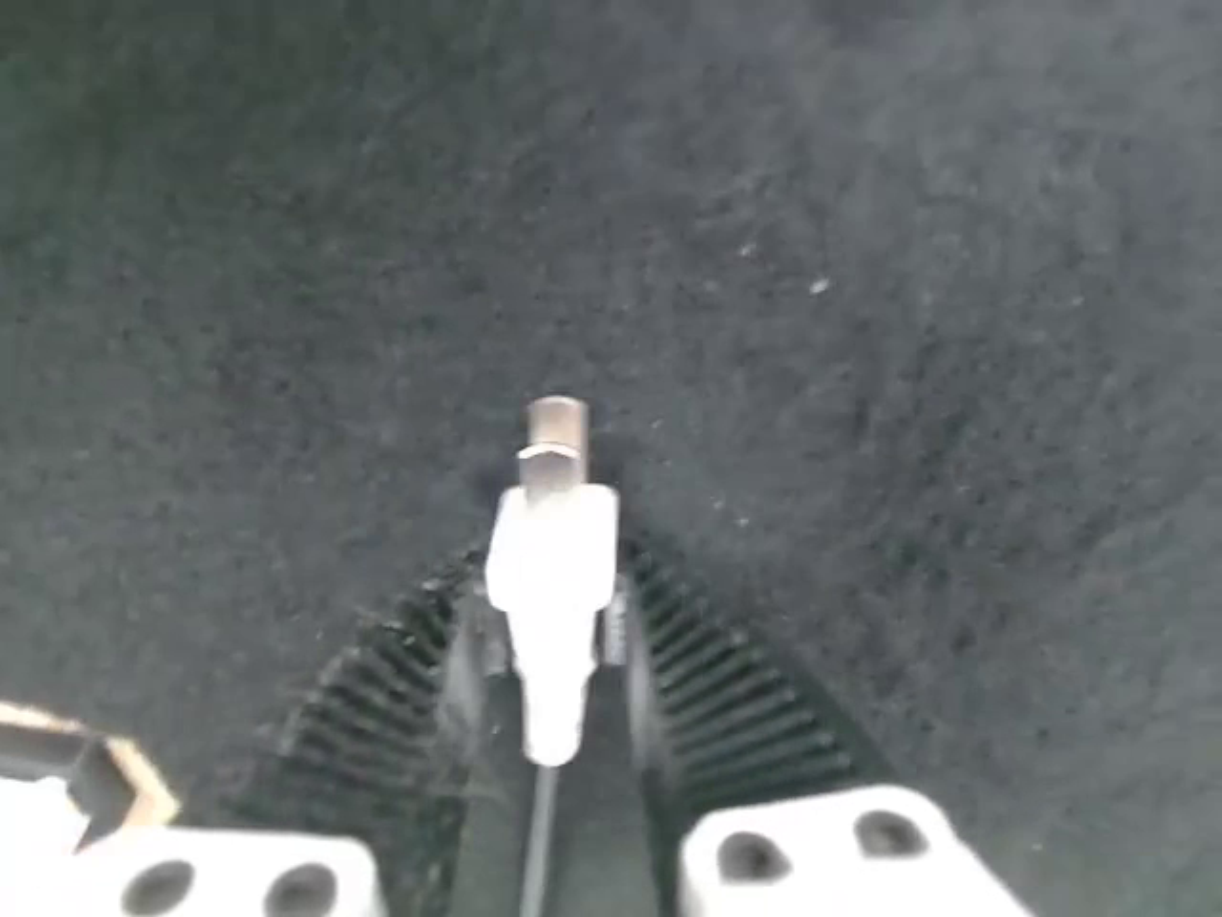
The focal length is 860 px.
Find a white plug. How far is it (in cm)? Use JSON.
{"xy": [550, 621], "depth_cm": 11.4}
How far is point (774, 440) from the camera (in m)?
0.120
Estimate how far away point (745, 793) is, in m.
0.084
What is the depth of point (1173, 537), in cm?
13.1
